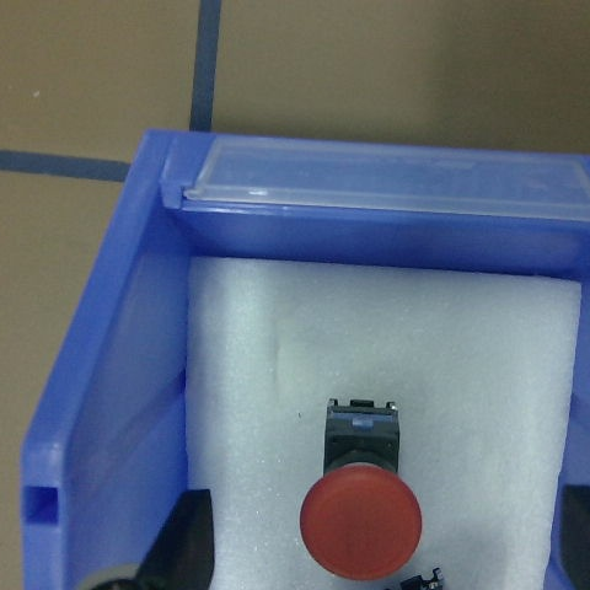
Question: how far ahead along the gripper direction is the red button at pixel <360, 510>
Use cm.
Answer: 1.5 cm

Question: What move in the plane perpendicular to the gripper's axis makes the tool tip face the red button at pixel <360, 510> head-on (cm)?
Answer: Left: 0.5 cm, then down: 1.1 cm

